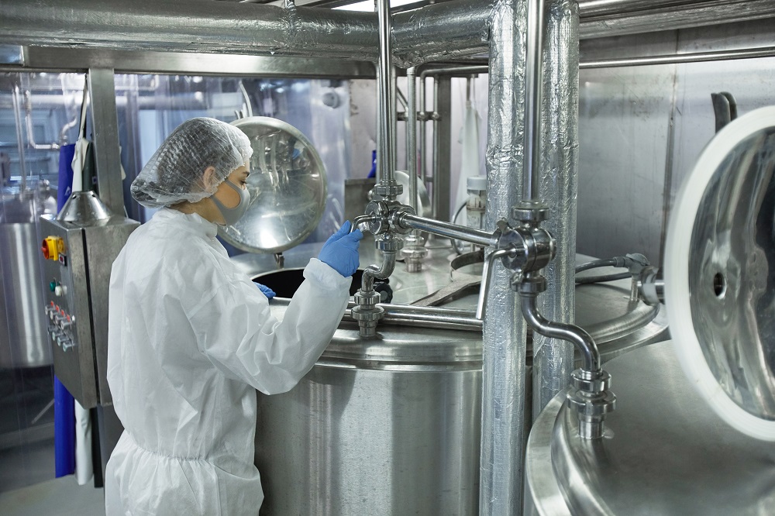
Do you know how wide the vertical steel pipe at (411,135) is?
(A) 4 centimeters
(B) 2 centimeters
A
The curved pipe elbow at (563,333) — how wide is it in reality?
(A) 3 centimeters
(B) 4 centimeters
B
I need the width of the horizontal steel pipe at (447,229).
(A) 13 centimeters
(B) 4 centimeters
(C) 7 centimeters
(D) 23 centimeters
B
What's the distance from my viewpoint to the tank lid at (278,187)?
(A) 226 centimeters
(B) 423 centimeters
B
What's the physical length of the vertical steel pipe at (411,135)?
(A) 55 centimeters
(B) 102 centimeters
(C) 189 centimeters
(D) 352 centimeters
A
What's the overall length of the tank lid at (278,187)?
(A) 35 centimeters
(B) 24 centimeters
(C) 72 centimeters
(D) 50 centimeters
D
